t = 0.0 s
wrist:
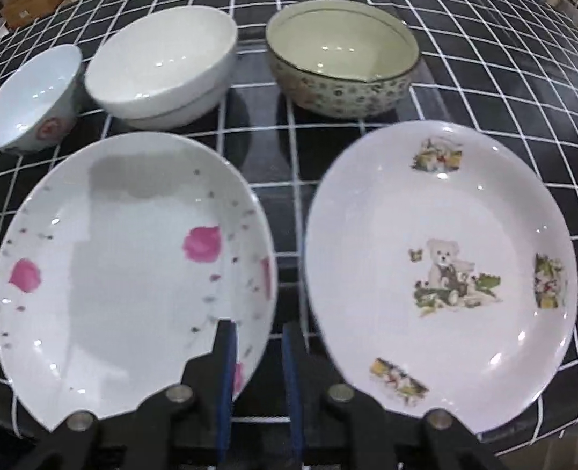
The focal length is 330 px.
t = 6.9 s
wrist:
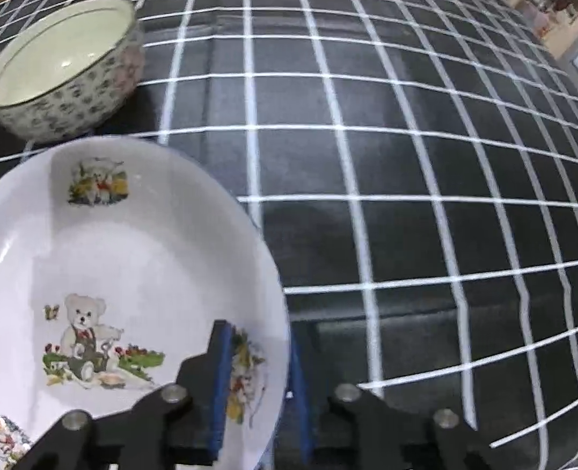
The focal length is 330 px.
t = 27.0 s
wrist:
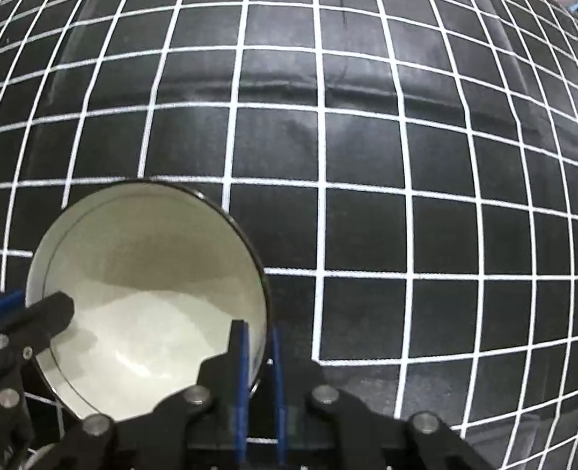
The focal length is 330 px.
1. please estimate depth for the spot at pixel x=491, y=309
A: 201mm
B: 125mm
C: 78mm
A
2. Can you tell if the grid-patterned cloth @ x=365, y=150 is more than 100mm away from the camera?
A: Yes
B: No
A
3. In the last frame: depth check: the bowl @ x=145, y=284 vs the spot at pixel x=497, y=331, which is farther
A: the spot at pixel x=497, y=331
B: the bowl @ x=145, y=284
A
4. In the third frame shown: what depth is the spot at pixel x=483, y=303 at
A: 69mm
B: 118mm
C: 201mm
C
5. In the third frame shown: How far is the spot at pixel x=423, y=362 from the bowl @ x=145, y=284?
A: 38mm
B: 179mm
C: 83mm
B
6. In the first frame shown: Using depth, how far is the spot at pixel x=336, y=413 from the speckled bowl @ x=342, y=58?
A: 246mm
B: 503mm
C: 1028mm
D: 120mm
A
